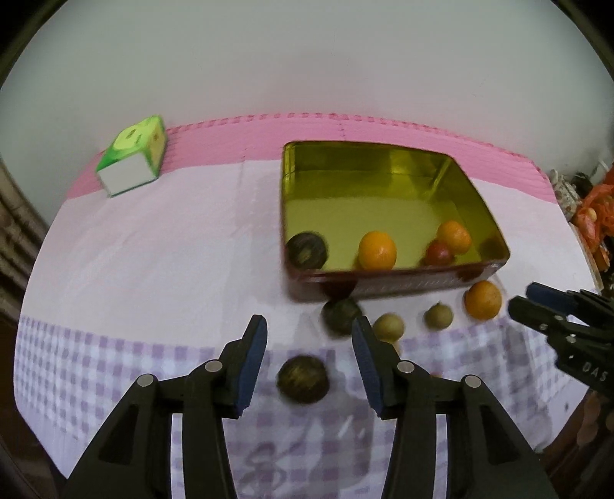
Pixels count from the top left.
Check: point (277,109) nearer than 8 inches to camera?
No
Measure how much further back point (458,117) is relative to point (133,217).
About 4.6 inches
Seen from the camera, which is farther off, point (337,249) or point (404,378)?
Point (337,249)
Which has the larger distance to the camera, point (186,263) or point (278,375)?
Point (186,263)
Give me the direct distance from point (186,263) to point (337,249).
About 6.1 inches
